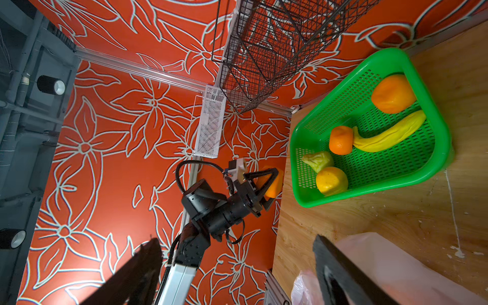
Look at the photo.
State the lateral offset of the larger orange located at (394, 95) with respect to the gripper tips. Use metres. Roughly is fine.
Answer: 0.32 right
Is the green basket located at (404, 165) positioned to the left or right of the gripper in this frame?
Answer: right
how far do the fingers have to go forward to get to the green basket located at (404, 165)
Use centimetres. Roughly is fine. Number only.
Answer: 23
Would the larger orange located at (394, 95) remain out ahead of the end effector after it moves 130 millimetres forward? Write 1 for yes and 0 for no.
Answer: 1
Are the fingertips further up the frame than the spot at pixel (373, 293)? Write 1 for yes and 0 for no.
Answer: 1
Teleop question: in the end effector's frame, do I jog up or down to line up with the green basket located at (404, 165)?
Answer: down
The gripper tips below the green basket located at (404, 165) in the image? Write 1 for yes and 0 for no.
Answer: 1
